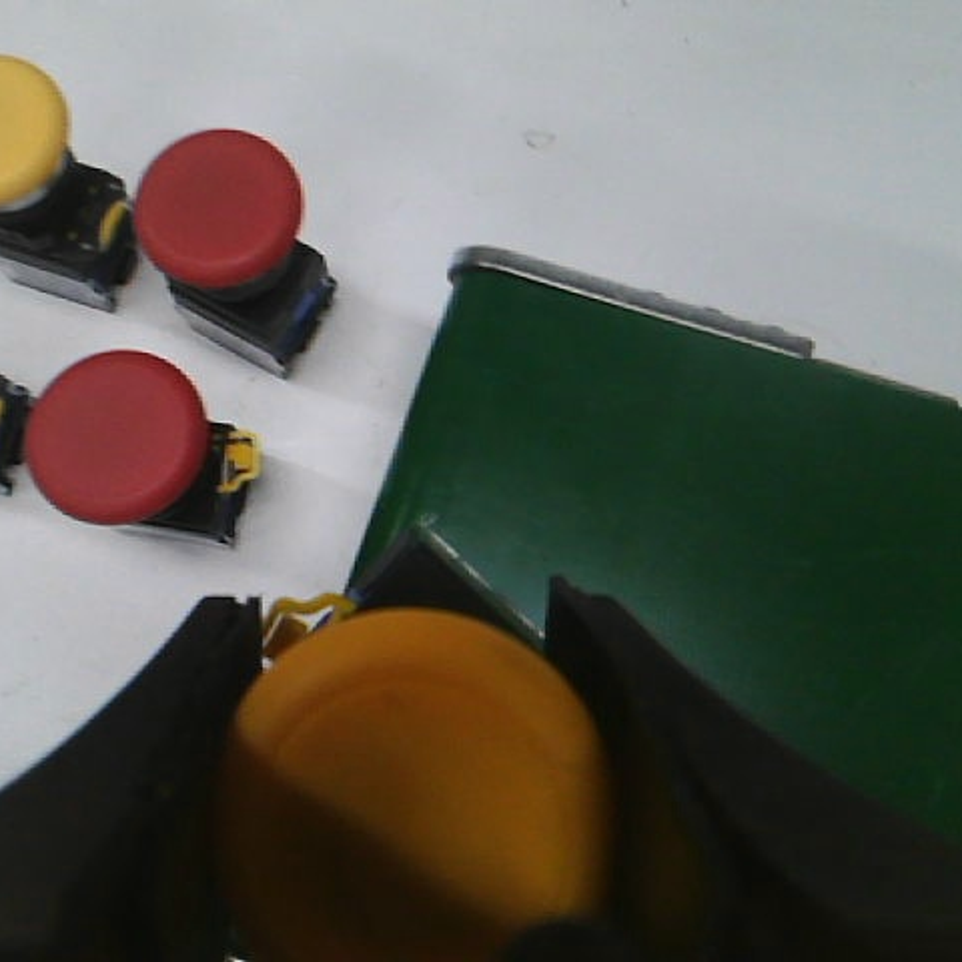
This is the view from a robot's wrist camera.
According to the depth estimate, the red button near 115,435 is 20.6 cm from the camera.
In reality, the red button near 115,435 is 3.7 cm wide.
